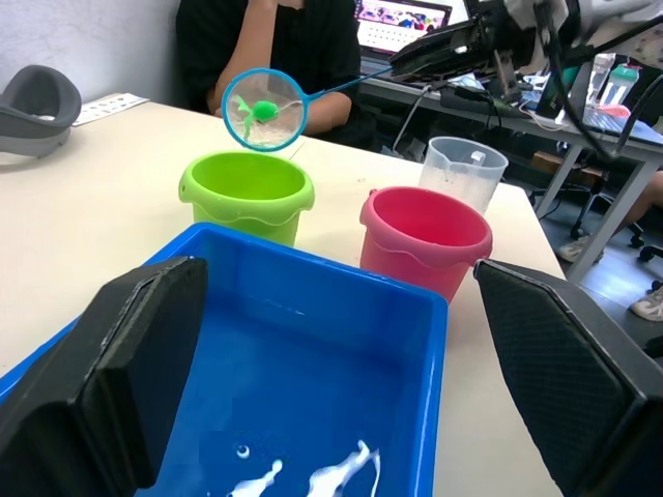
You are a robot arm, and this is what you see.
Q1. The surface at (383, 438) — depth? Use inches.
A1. about 10 in

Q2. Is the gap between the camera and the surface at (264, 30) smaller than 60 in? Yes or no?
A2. yes

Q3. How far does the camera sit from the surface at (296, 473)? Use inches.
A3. about 9 in

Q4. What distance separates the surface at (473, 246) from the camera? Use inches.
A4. about 12 in

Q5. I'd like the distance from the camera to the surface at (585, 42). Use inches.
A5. about 13 in

